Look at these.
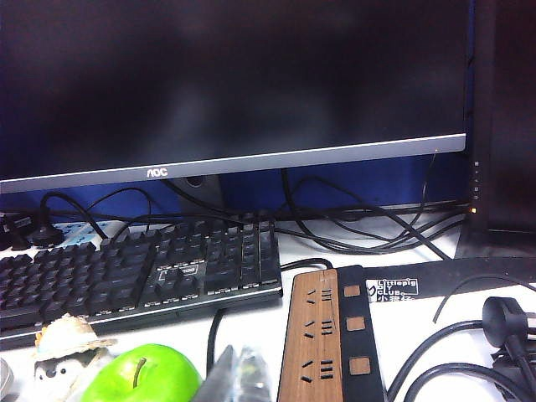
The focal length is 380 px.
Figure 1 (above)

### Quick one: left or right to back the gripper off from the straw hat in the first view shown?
right

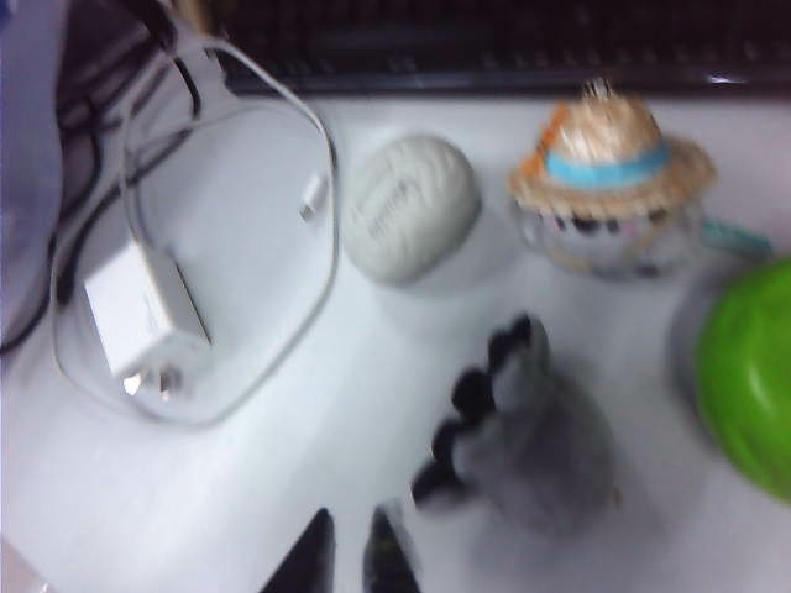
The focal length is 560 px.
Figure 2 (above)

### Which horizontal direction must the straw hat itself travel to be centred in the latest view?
left

